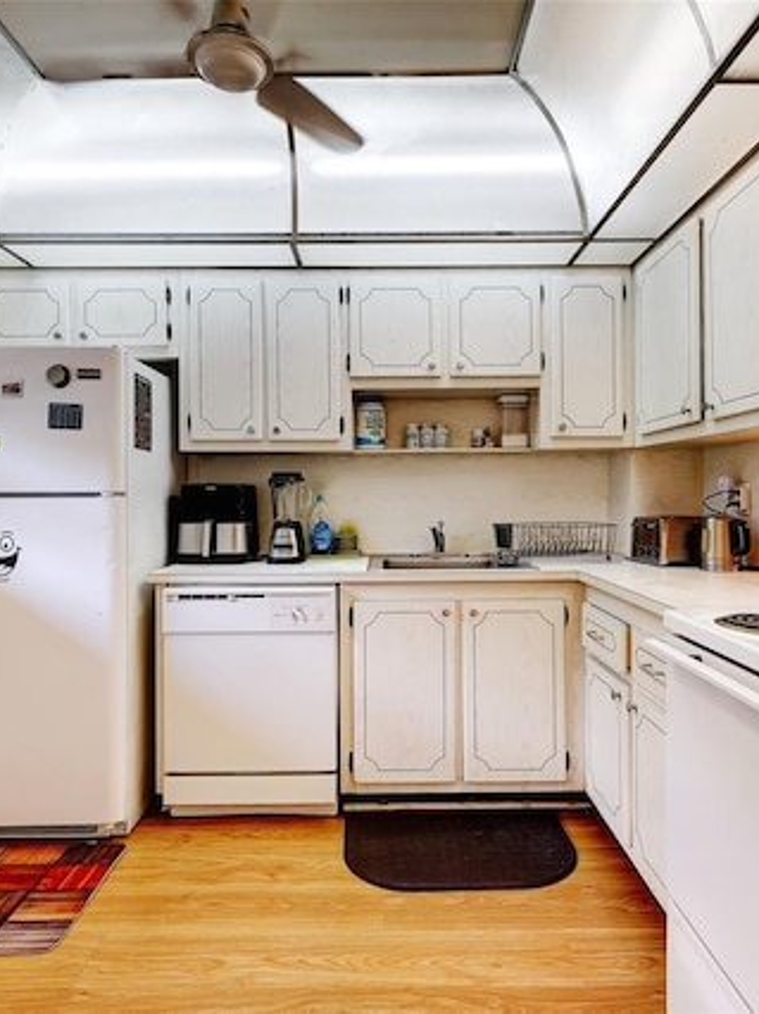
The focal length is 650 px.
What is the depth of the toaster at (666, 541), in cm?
256.2
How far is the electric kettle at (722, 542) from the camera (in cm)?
242.2
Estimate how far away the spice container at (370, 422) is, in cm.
294.7
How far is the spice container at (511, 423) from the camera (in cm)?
310.7
